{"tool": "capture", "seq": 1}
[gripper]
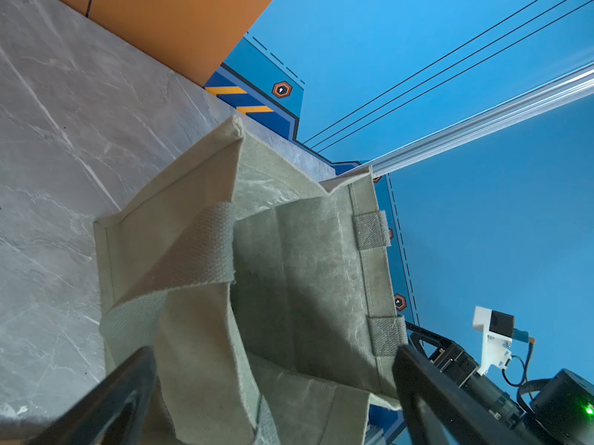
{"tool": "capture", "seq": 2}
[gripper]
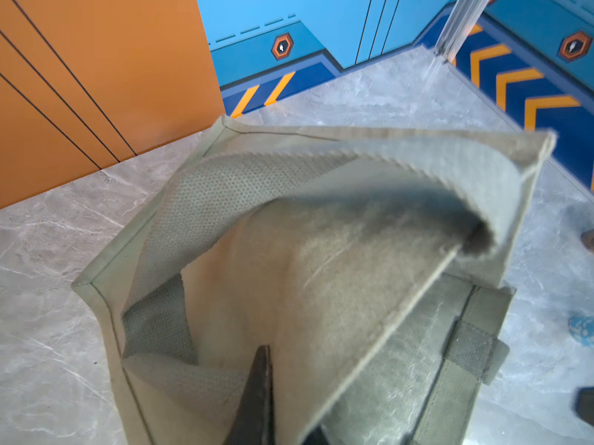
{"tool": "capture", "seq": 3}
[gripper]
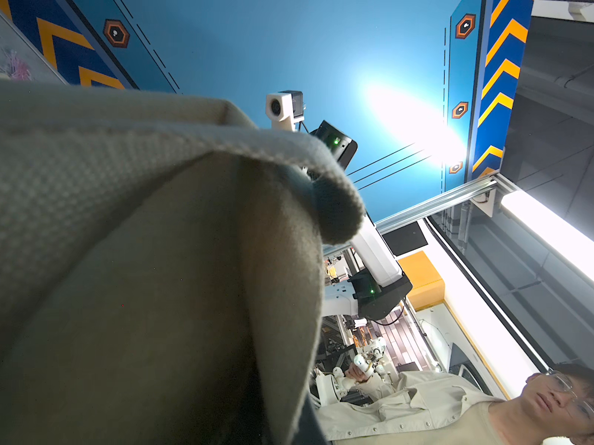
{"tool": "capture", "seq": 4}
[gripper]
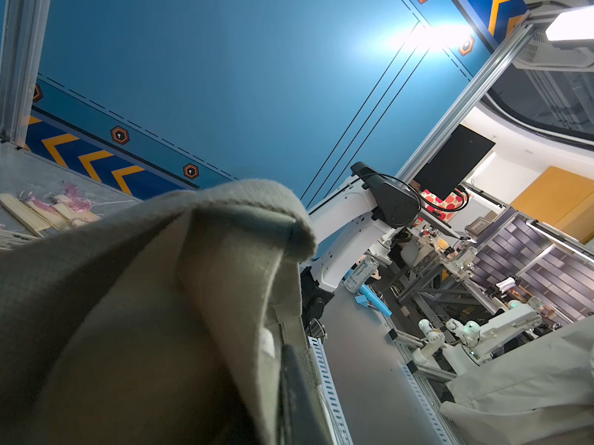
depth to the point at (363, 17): 24.0 in
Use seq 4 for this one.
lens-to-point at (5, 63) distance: 18.7 in
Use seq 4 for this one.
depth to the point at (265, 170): 30.3 in
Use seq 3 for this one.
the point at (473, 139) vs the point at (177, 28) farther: the point at (473, 139)
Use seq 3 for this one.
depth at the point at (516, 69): 25.8 in
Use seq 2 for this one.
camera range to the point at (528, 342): 15.7 in
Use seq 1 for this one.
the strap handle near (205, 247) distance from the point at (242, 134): 2.6 in
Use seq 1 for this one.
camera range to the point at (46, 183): 11.3 in
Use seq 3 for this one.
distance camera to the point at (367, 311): 22.0 in
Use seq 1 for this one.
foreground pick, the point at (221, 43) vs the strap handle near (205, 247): the strap handle near (205, 247)
